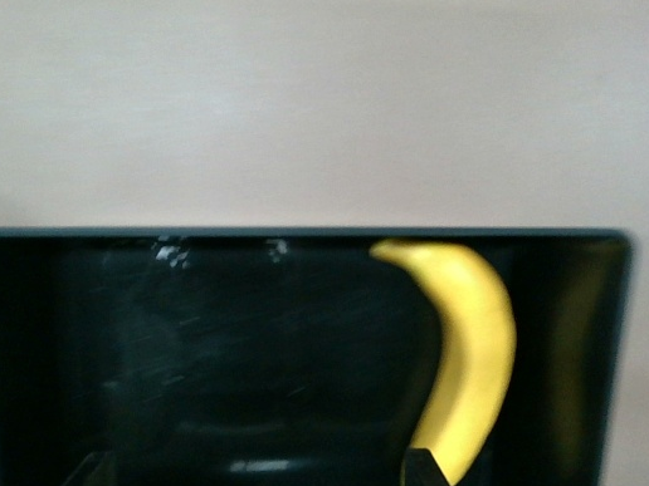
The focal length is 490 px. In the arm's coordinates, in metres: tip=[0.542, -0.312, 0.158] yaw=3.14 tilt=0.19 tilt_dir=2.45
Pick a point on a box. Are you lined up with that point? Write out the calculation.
Box: at (39, 347)
Going straight down, the gripper lands at: (242, 320)
Gap right in the image ~ -0.121 m
Gap up in the image ~ -0.001 m
Image right, in the arm's axes = (cos(yaw), sin(yaw)) = (cos(3.14), sin(3.14)) = (-1.000, 0.002)
Image up, in the arm's axes = (-sin(yaw), cos(yaw)) = (-0.002, -1.000)
Move = gap right * image right + gap up * image up = -0.121 * (-1.000, 0.002) + (-0.001) * (-0.002, -1.000) = (0.121, 0.001) m
Goal = tip + move = (0.542, -0.312) + (0.121, 0.001) = (0.663, -0.311) m
Length of the move = sqrt(0.121**2 + 0.001**2) = 0.121 m
Lined up (within 0.02 m)? 0.121 >= 0.02, so no
